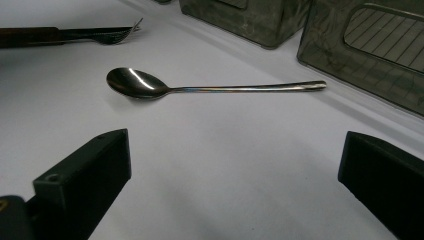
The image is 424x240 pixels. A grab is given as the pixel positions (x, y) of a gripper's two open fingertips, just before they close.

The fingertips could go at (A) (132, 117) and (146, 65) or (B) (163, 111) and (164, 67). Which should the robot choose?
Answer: A

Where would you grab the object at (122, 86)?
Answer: [[135, 109], [143, 70]]

